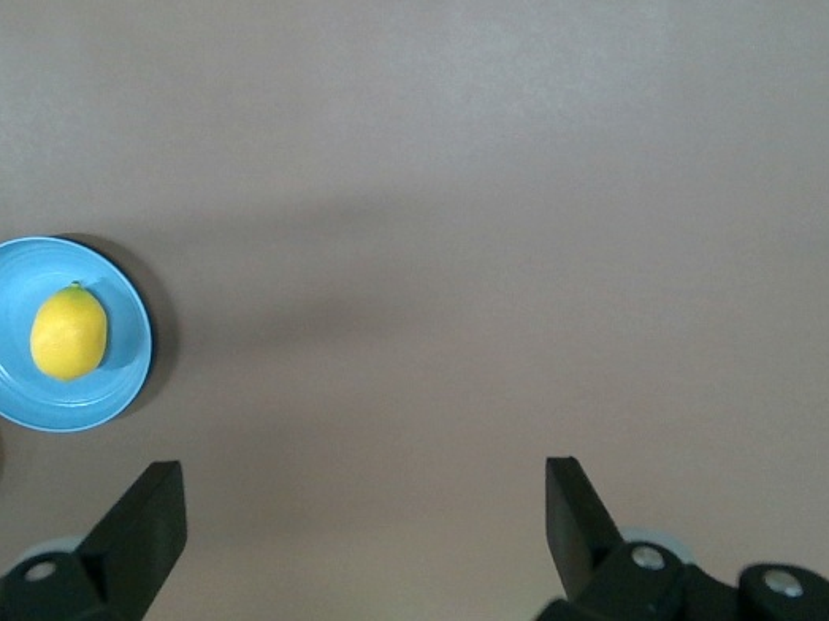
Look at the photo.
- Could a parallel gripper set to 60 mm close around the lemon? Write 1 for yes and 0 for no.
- 0
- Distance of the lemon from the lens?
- The depth is 558 mm.
